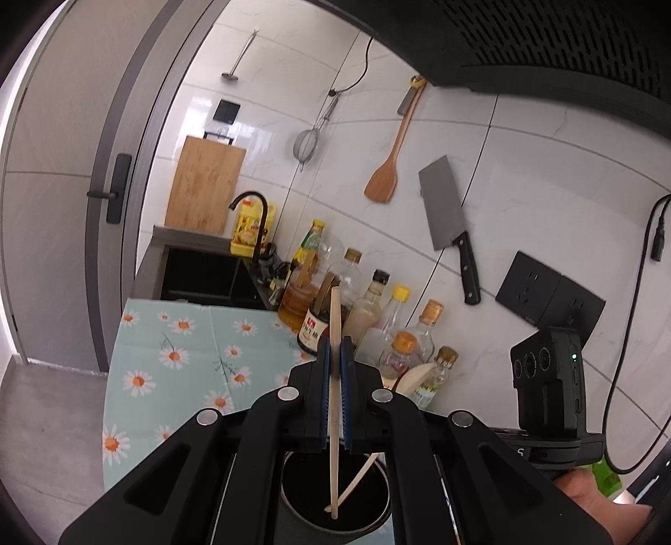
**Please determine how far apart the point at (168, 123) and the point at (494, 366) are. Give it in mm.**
About 1173 mm apart.

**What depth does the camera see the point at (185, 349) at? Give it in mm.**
Roughly 431 mm.

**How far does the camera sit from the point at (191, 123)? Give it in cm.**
71.3 cm.

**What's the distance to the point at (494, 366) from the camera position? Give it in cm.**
About 34.1 cm from the camera.

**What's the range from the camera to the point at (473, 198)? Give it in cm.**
I'd estimate 40.2 cm.

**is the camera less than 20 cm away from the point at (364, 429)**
Yep

